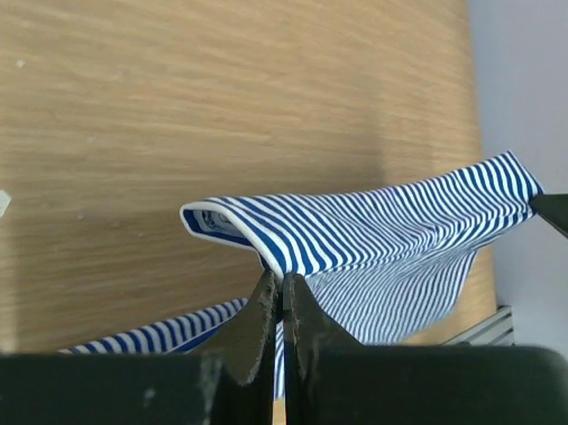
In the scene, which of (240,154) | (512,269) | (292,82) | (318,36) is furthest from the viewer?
(512,269)

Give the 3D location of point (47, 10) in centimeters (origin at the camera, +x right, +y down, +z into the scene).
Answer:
(-15.7, -13.4, 29.6)

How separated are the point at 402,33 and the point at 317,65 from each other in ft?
0.702

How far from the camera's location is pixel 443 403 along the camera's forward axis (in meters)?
0.031

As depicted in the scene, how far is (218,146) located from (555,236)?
66.2 centimetres

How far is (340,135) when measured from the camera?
505 millimetres

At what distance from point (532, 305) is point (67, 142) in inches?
32.64

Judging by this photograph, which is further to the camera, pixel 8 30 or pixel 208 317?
pixel 208 317

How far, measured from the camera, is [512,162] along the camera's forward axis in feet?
1.383

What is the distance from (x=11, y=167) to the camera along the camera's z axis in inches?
10.73

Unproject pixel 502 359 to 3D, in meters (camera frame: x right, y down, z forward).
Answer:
(0.017, 0.011, 0.033)

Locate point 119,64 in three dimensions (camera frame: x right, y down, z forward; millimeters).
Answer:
(-121, -109, 327)

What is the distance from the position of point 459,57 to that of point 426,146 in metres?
0.229

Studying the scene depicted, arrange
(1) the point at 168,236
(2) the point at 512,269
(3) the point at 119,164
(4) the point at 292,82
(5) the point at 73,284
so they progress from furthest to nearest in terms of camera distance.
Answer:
(2) the point at 512,269 → (4) the point at 292,82 → (1) the point at 168,236 → (3) the point at 119,164 → (5) the point at 73,284

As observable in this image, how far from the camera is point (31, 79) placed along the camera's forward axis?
0.285m

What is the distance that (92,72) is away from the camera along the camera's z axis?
0.313 m

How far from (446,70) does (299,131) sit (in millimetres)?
391

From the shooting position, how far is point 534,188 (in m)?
0.418

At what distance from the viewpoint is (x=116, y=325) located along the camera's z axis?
1.011ft

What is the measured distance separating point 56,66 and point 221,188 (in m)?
0.152

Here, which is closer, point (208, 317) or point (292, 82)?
point (208, 317)

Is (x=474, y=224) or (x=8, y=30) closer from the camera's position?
(x=8, y=30)

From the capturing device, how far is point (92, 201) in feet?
1.001
